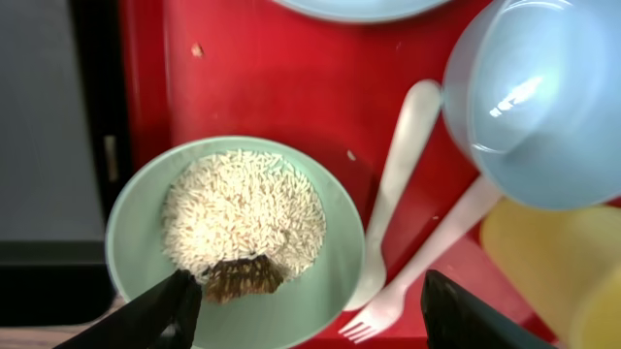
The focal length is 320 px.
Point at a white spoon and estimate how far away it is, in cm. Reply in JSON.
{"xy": [423, 100], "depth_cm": 17.8}
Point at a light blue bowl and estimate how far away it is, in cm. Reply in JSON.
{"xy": [534, 76], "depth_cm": 17.9}
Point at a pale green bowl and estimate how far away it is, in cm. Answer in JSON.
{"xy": [268, 321], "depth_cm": 17.8}
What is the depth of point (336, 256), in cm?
18.0
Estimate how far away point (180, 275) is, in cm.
8.7
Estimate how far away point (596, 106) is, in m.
0.172
